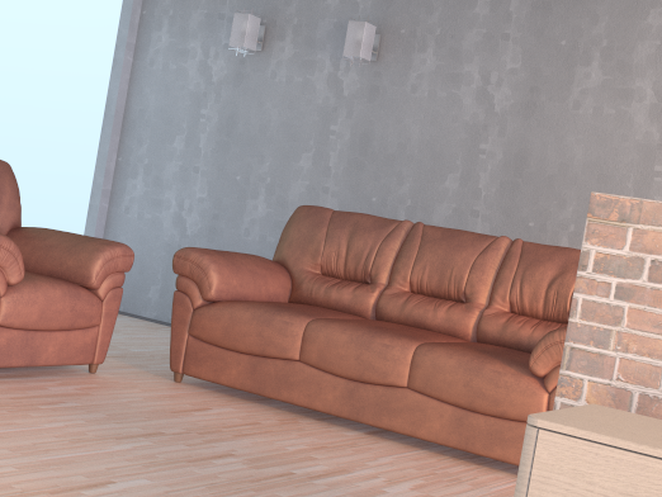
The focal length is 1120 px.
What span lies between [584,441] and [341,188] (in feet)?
17.0

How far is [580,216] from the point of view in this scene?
623cm

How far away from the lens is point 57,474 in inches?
135

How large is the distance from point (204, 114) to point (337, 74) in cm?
107

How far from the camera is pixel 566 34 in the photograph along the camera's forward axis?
6349 mm

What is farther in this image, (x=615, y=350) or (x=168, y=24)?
(x=168, y=24)

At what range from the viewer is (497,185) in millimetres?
6508

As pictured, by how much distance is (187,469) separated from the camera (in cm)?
376

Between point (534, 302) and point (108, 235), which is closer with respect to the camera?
point (534, 302)

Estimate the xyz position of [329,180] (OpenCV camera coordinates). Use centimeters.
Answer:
(-1, -43, 712)

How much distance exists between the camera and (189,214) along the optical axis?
768cm

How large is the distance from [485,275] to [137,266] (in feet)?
10.7

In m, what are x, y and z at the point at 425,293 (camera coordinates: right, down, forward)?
(0.47, 0.22, 5.57)

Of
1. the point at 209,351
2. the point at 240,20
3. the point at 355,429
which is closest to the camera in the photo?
the point at 355,429

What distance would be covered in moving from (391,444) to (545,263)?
3.92ft

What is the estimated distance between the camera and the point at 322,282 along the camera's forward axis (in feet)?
19.0

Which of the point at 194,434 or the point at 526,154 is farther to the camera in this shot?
the point at 526,154

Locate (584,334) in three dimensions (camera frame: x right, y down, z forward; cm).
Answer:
(55, 19, 242)

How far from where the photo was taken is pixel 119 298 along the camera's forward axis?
5.35 metres

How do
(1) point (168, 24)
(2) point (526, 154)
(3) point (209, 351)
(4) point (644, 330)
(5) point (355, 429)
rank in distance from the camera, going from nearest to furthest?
(4) point (644, 330), (5) point (355, 429), (3) point (209, 351), (2) point (526, 154), (1) point (168, 24)

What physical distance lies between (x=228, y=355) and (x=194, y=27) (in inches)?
127

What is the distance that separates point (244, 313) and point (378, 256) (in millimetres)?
835

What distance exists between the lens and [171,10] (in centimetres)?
789
